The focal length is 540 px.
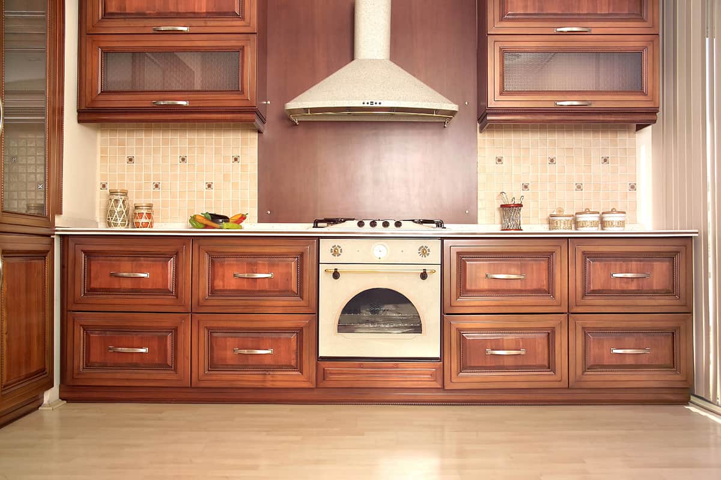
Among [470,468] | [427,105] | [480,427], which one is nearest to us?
[470,468]

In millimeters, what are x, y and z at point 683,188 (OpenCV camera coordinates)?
(1660, -267, 2758)

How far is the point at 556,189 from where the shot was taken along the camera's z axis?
3189mm

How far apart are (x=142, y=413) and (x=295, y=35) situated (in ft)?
7.27

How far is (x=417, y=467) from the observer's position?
70.3 inches

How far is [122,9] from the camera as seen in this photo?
2.83 m

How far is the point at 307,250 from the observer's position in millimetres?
2566

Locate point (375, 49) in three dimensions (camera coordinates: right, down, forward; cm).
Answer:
(8, -107, 301)

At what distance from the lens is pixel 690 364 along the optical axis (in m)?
2.54

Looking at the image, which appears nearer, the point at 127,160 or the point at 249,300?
the point at 249,300

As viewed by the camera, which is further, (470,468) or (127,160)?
(127,160)

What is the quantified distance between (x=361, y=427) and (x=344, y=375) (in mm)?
362

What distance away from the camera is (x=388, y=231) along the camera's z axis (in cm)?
256

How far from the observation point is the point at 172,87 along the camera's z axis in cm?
286

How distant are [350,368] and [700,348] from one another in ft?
5.47

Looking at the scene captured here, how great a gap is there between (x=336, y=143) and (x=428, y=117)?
552mm

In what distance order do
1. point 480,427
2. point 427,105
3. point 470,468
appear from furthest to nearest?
point 427,105
point 480,427
point 470,468

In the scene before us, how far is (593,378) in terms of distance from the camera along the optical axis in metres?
2.54

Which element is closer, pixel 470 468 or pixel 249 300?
pixel 470 468

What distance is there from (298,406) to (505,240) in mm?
1260

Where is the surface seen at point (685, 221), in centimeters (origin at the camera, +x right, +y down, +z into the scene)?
(165, -10, 273)

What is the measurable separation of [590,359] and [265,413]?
5.05ft

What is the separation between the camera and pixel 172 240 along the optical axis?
8.40 ft
